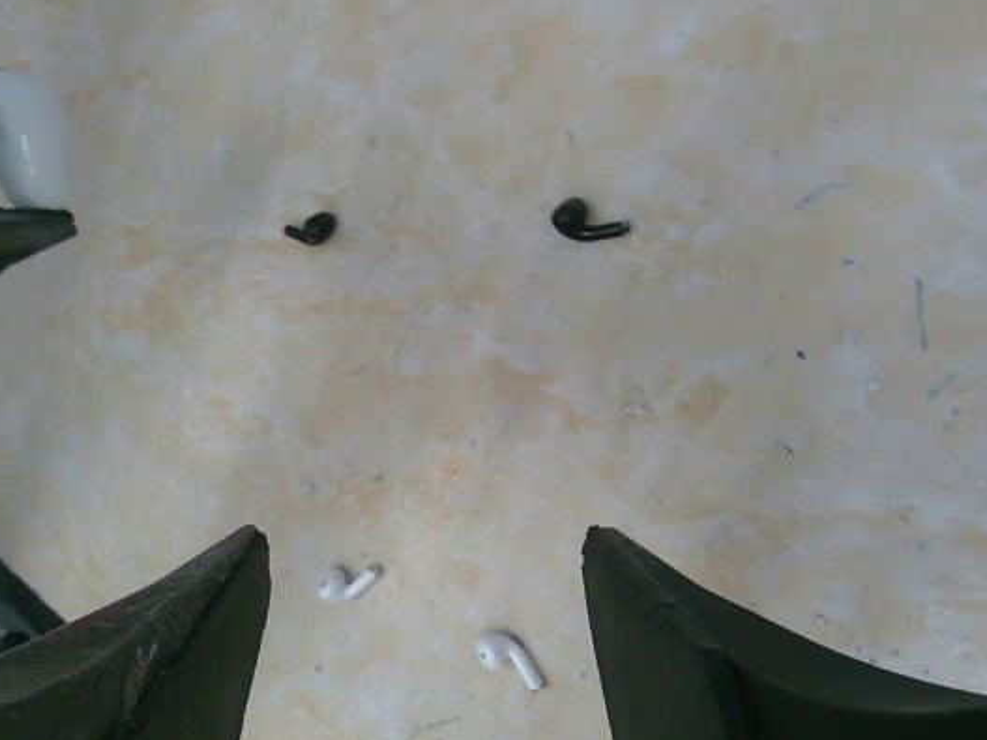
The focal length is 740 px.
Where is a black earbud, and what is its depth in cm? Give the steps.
Location: (568, 218)
Opposite edges: (556, 209), (614, 237)
Size in pixels = √((614 - 556)² + (237 - 209)²) = 64 px
Actual size ≈ 2.6 cm
Depth = focal length · actual size / size in pixels = 740 · 2.6 / 64 = 30.1 cm
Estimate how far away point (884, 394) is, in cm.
25.0
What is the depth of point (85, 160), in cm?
48.2
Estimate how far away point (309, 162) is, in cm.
38.4
